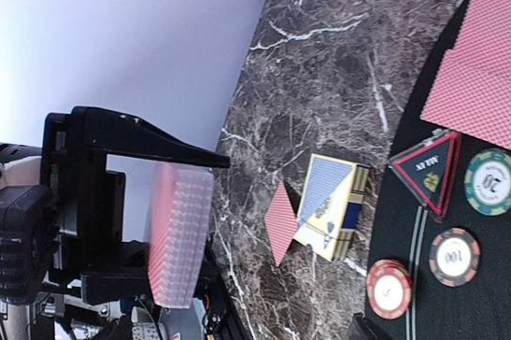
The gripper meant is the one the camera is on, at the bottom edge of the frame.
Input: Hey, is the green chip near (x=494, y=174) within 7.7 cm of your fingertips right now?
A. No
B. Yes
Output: A.
